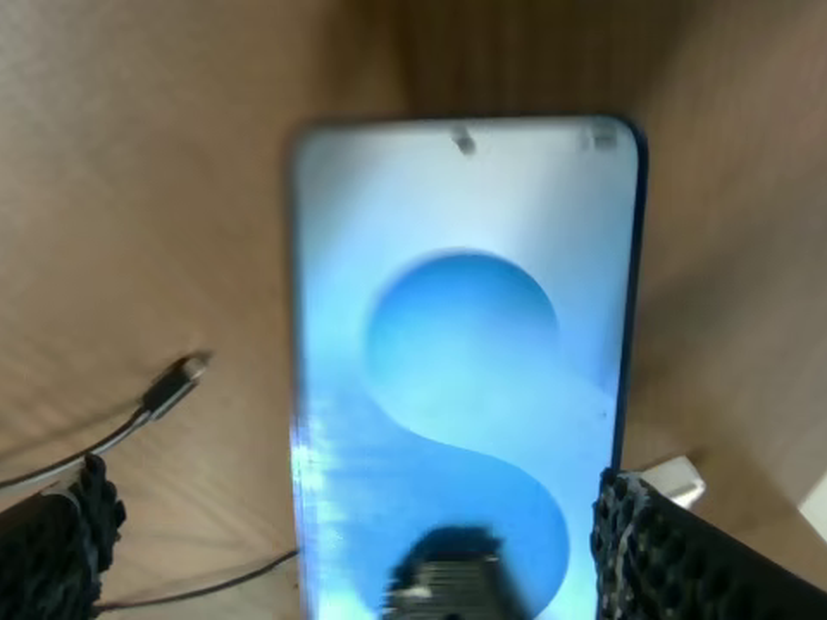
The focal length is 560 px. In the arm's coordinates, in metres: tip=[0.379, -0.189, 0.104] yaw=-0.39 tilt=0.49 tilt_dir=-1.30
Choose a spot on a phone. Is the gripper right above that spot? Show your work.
Phone: at (467, 216)
Going straight down, the gripper lands at: (302, 346)
Offset right in the image ≈ 0.035 m
Offset up in the image ≈ 0.024 m
Image right, in the arm's axes = (cos(yaw), sin(yaw)) = (cos(-0.39), sin(-0.39)) = (0.925, -0.380)
Image up, in the arm's axes = (-sin(yaw), cos(yaw)) = (0.380, 0.925)
Move = offset right * image right + offset up * image up = 0.035 * (0.925, -0.380) + 0.024 * (0.380, 0.925) = (0.041, 0.009) m
New position = tip + move = (0.379, -0.189) + (0.041, 0.009) = (0.420, -0.180) m
Length of the move = sqrt(0.041^2 + 0.009^2) = 0.042 m
Lined up (within 0.02 m)? 0.042 >= 0.02, so no
